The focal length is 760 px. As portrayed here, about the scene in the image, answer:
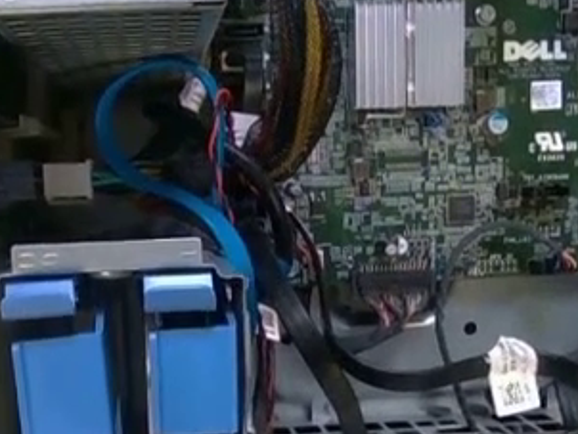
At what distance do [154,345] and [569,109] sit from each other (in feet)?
0.75

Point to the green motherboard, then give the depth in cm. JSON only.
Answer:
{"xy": [515, 98], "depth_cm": 32.9}

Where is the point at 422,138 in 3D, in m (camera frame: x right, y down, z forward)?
(0.053, -0.031, 0.323)

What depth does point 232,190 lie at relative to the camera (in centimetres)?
23.7

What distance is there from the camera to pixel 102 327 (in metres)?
0.17

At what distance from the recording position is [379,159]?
320mm

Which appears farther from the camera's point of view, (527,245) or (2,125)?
(527,245)

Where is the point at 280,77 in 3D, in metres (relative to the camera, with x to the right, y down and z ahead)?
(-0.003, -0.042, 0.238)

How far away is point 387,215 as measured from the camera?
322 mm

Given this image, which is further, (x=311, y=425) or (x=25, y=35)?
(x=311, y=425)

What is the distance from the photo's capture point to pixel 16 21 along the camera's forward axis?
0.16 metres

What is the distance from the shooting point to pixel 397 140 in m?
0.32

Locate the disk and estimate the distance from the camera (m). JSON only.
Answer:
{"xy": [196, 385], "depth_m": 0.175}

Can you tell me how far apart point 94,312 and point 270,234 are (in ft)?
0.25

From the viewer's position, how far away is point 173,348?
0.569 ft

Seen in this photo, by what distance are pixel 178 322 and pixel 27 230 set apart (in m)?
0.06

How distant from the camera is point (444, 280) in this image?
0.32 metres

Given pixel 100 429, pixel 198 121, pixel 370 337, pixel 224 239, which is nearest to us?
pixel 100 429

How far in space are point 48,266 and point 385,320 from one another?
0.580 ft
